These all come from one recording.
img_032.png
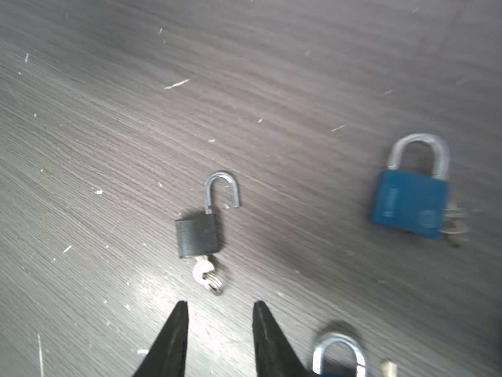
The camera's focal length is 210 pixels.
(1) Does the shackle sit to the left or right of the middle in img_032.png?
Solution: Right
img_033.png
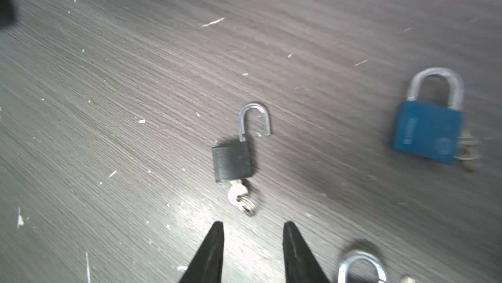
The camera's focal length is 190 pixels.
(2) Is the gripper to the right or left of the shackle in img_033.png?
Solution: Left
